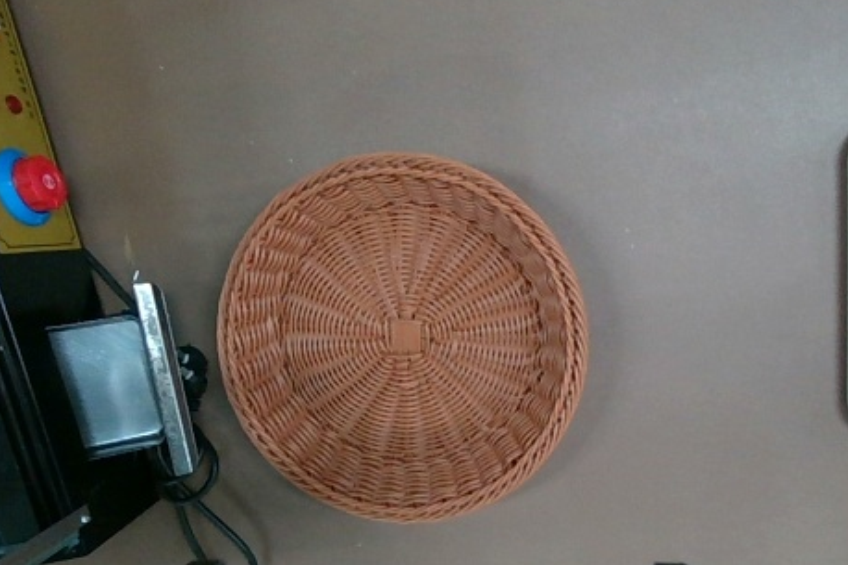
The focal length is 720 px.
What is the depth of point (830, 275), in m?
0.593
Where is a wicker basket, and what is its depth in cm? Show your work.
Pixel: (406, 332)
Opposite edges: (219, 338), (586, 338)
Apparent size = 586 − 219 = 367 px
Real size ≈ 28.8 cm
Depth = focal length × real size / apparent size = 720 × 28.8 / 367 = 56.5 cm
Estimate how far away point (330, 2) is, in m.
0.571
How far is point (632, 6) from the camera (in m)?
0.563
